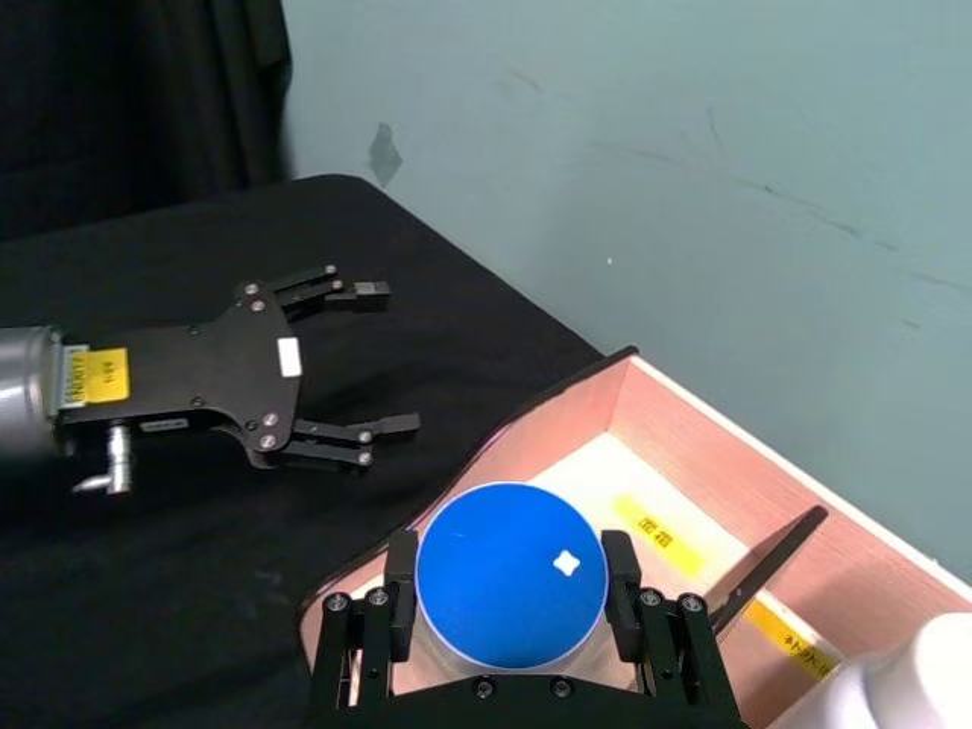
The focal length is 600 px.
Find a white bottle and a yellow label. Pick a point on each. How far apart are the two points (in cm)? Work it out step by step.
White bottle: at (916, 687), depth ~ 13.7 cm
Yellow label: at (679, 555), depth ~ 27.6 cm
Gap in the image plane ~ 1.6 cm
Depth gap = 27.6 - 13.7 = 13.9 cm
Straight-line distance = sqrt(gap in the image plane**2 + depth gap**2) = sqrt(1.6**2 + 13.9**2) = 14.0 cm
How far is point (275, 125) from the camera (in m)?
0.883
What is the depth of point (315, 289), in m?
0.301
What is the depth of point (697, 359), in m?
0.453
